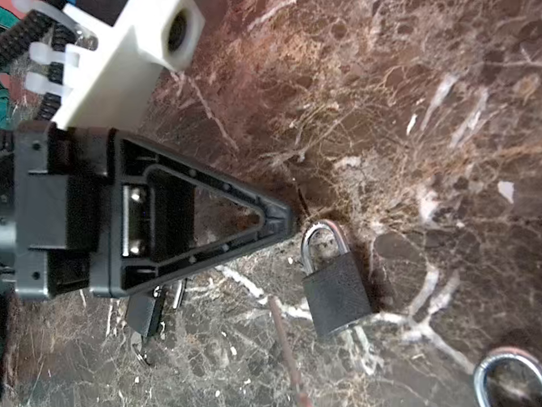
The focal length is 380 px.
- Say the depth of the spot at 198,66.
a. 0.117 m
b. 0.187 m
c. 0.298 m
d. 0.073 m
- c
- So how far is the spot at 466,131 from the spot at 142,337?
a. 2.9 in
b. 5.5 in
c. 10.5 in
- c
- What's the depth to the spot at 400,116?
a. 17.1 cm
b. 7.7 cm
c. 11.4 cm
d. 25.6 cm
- a
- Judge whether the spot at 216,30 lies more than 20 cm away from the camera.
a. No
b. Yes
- b
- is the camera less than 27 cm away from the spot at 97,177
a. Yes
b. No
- a
